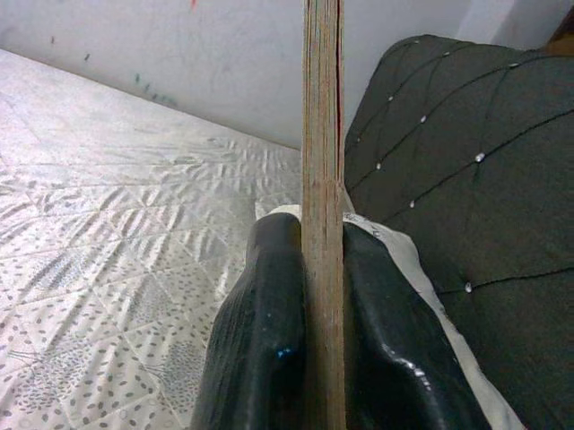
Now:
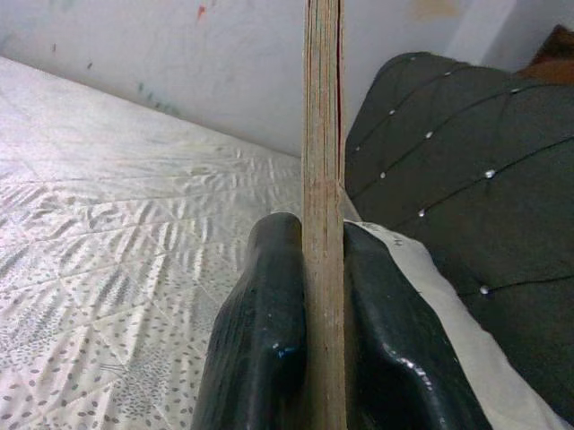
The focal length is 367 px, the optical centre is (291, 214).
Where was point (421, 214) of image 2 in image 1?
[411, 205]
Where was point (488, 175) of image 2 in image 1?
[477, 158]
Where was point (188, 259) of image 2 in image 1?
[146, 246]
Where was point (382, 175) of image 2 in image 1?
[378, 165]
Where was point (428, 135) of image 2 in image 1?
[422, 120]
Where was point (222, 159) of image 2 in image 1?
[213, 150]
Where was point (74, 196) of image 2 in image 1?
[36, 180]
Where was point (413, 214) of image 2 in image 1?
[404, 205]
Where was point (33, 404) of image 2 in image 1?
out of view
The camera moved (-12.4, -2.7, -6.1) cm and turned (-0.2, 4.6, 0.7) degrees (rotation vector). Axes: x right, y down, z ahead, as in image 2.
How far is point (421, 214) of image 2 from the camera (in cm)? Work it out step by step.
In image 1: (411, 205)
Lens distortion: small
Without the rotation = (411, 205) rotated by (0.2, -4.6, -0.7) degrees = (379, 203)
Disparity in x = 379 − 421 = -42 px
Pixels from centre = 379 − 291 = 88 px
Depth = (focal length × move right − pixels from centre × move ahead) ÷ disparity = (367 × (-12.4) − 88 × (-6.1)) ÷ (-42) = (-4550.8 − (-536.8)) ÷ (-42) = -4014 ÷ (-42) = 95.6 cm
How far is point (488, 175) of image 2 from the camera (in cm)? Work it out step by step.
In image 1: (477, 158)
Lens distortion: small
Without the rotation = (477, 158) rotated by (0.2, -4.6, -0.7) degrees = (441, 157)
Disparity in x = 441 − 488 = -47 px
Pixels from centre = 441 − 291 = 150 px
Depth = (focal length × move right − pixels from centre × move ahead) ÷ disparity = (367 × (-12.4) − 150 × (-6.1)) ÷ (-47) = (-4550.8 − (-915)) ÷ (-47) = -3635.8 ÷ (-47) = 77.4 cm
